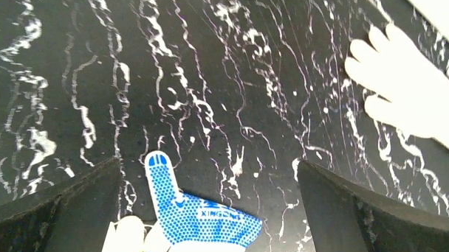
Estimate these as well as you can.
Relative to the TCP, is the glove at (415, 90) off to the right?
yep
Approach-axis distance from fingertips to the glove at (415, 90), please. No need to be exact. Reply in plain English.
The remaining forward travel before the fingers are even with the glove at (415, 90) is 232 millimetres.
